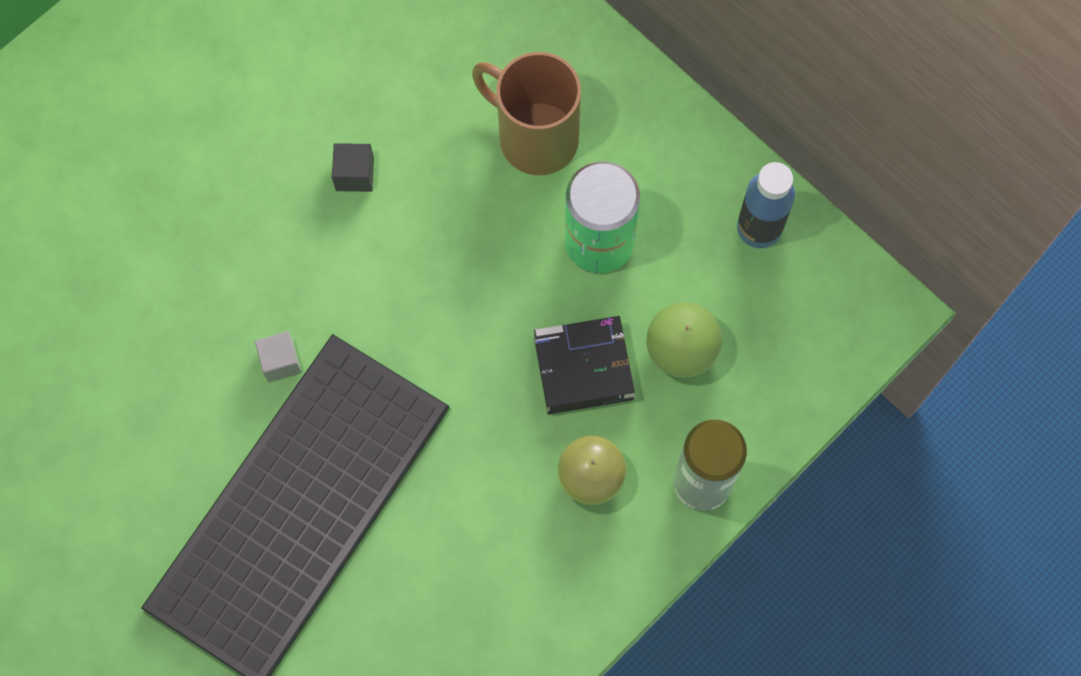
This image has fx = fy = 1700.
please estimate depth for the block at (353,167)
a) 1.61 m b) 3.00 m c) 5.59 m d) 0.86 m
a)

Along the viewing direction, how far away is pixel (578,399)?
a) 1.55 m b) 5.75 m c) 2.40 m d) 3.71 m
a)

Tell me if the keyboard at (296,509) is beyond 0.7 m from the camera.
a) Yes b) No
a)

